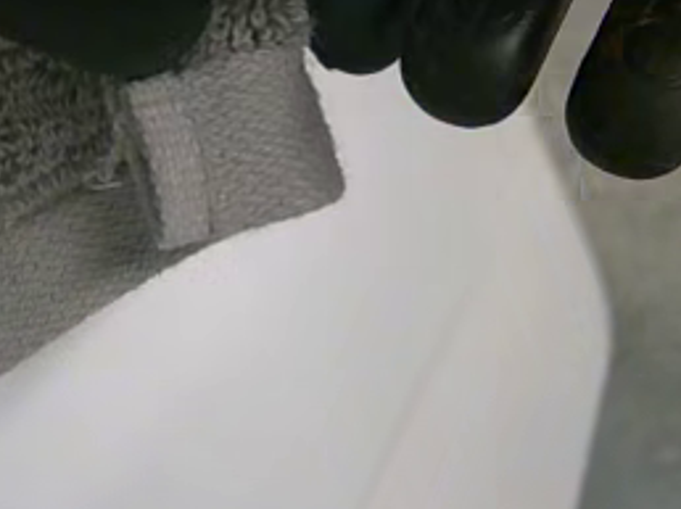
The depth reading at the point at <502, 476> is 42.8 centimetres.
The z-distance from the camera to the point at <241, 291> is 29.6 centimetres.
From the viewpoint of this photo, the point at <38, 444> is 21.9 centimetres away.
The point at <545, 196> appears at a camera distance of 56.6 centimetres.
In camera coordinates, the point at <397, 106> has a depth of 42.4 centimetres.
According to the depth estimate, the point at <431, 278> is 40.9 centimetres from the camera.
